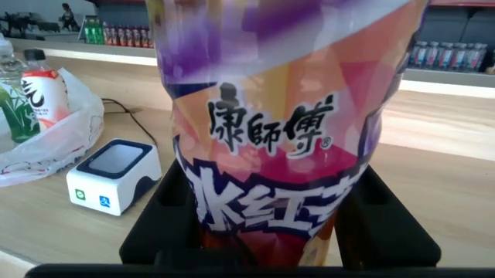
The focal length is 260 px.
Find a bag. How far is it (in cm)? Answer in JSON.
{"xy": [54, 150], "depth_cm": 46.9}
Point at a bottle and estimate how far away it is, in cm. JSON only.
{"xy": [43, 84], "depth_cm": 45.5}
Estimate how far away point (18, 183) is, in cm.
43.4
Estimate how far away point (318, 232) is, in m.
0.08
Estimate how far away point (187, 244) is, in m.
0.07
